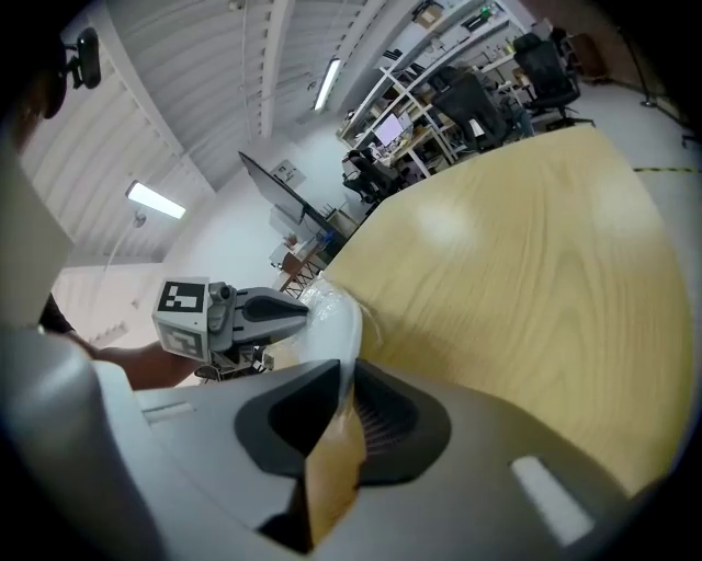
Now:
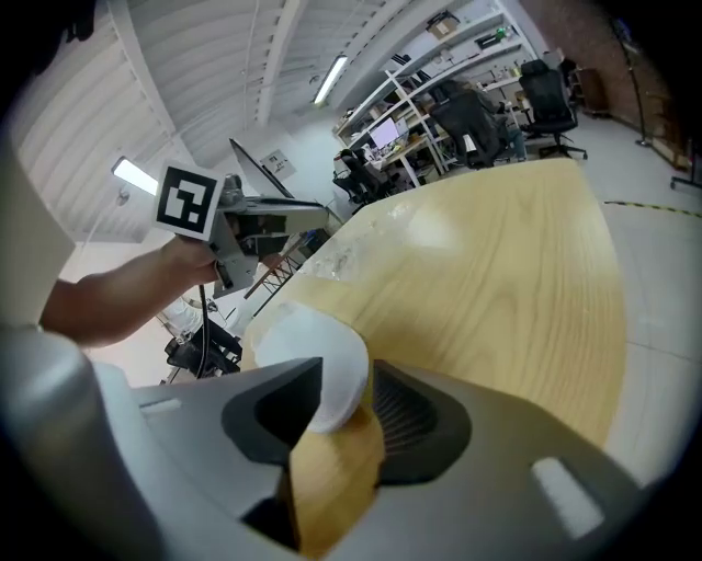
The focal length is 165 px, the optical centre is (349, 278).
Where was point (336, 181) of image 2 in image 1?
[346, 183]
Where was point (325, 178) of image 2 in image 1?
[335, 181]
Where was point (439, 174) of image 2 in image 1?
[449, 164]
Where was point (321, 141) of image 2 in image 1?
[327, 146]
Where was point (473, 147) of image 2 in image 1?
[481, 131]
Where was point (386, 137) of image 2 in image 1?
[391, 133]
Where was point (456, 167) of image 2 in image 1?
[466, 154]
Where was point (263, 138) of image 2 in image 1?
[270, 150]
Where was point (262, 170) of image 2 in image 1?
[274, 179]
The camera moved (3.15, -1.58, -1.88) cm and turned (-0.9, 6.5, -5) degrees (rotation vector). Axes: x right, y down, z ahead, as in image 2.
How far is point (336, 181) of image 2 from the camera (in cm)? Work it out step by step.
Match in image 1: (346, 183)
Lens distortion: too large to triangulate
Estimated depth ≈ 301.5 cm
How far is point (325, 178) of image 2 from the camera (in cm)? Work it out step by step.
Match in image 1: (335, 181)
Lens distortion: too large to triangulate
Estimated depth ≈ 311.0 cm
